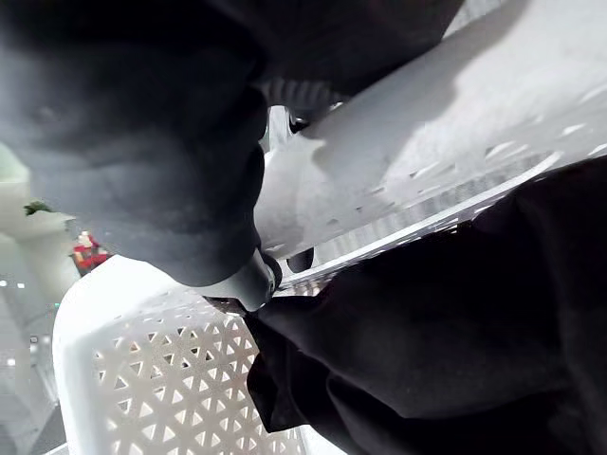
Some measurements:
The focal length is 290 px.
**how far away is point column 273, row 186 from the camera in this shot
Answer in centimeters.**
9 cm.

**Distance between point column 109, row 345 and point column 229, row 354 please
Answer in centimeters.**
8 cm.

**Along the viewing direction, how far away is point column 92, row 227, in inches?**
2 in.

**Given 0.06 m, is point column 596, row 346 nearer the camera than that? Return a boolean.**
False

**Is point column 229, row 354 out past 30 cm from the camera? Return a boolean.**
False

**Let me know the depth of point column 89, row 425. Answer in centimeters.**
14 cm.

